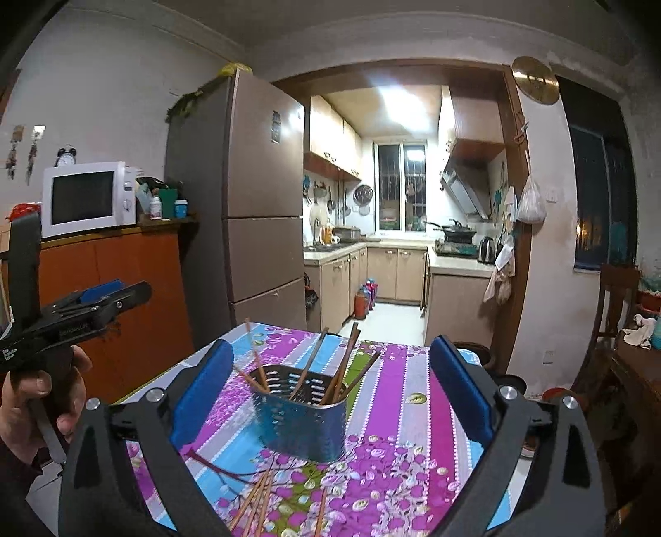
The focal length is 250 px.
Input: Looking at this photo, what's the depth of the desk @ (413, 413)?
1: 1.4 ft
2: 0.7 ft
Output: 1
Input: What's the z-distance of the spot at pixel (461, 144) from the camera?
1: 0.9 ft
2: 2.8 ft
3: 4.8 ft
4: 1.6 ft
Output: 3
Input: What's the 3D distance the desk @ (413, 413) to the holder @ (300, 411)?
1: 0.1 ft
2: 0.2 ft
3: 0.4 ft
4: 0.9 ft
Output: 4
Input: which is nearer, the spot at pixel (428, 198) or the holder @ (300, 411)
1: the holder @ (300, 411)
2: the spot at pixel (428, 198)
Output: 1
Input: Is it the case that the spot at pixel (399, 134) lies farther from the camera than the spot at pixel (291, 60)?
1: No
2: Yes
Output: 2
